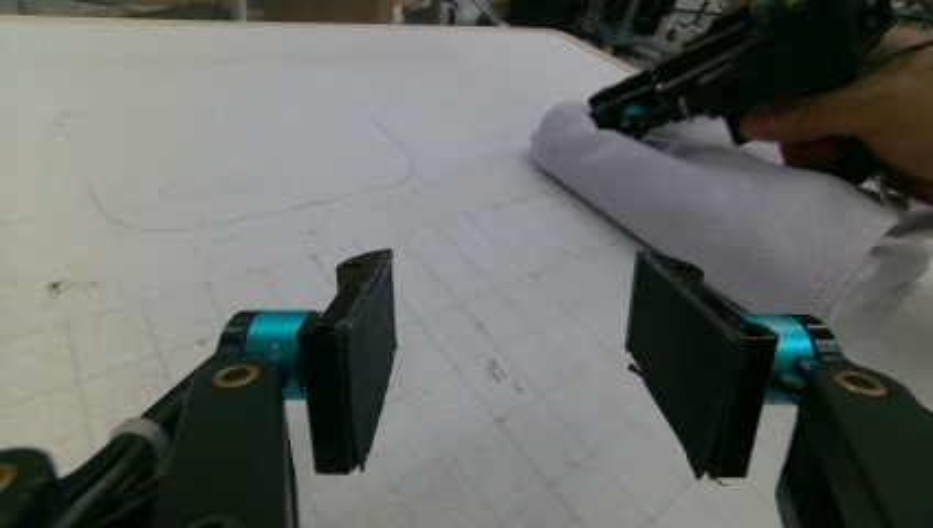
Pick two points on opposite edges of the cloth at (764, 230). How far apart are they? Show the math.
Actual span ≈ 20.8 cm
Edge pixels: (539, 127), (889, 288)
Span in the image = √((889 − 539)² + (288 − 127)²) = 385 px
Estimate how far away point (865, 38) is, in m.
0.203
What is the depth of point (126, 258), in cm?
16.8
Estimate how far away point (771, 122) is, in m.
0.233
